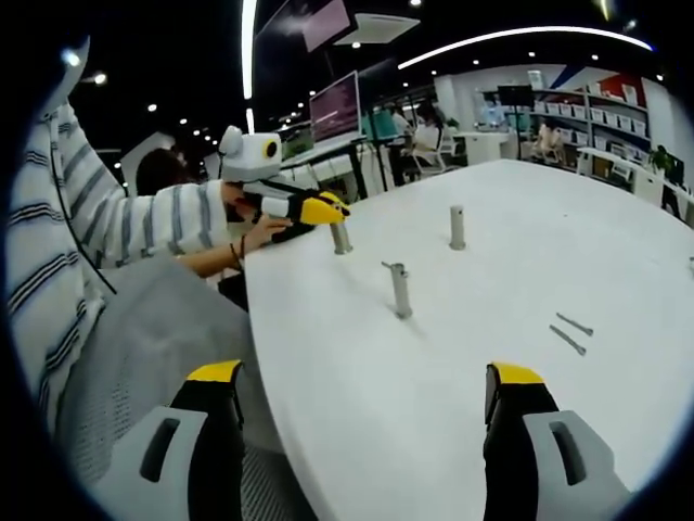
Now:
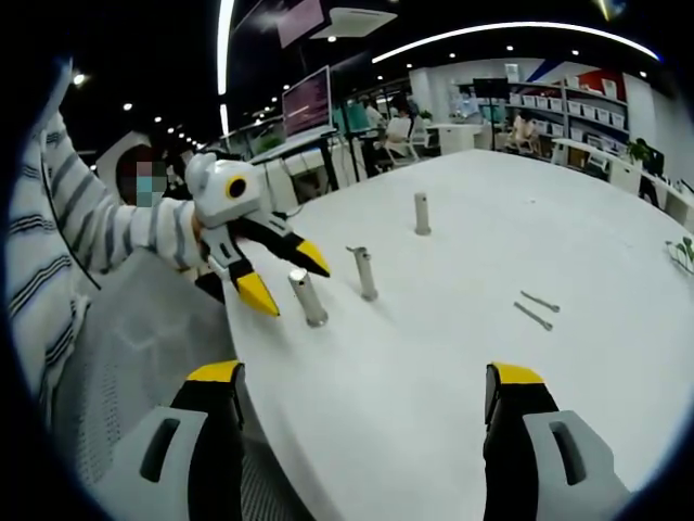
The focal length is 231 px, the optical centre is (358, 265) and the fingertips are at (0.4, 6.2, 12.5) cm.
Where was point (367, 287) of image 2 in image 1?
[401, 304]
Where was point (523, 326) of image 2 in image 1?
[557, 349]
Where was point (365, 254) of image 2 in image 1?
[403, 271]
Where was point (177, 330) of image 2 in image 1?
[195, 337]
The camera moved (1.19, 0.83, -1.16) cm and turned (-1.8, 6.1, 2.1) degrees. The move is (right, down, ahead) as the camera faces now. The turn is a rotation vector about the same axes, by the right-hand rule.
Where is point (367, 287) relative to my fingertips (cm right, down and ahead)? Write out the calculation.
In image 1: (401, 304)
Lens distortion: too large to triangulate
Estimated depth ≈ 24.7 cm
Right of the camera = (x - centre x) · depth / focal length = (367 - 358) · 24.7 / 231 = 1.0 cm
Down from the camera = (y - centre y) · depth / focal length = (287 - 265) · 24.7 / 231 = 2.4 cm
From the fingertips = (right, down, depth) - fingertips = (1.0, 2.4, 24.7) - (0.4, 6.2, 12.5) = (0.6, -3.8, 12.2) cm
Between the fingers? no
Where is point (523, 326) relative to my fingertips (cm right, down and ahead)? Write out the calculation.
In image 1: (557, 349)
Lens distortion: too large to triangulate
Estimated depth ≈ 17.6 cm
Right of the camera ≈ 16.0 cm
Down from the camera ≈ 5.9 cm
From the fingertips = (right, down, depth) - fingertips = (16.0, 5.9, 17.6) - (0.4, 6.2, 12.5) = (15.6, -0.3, 5.1) cm
Between the fingers? no
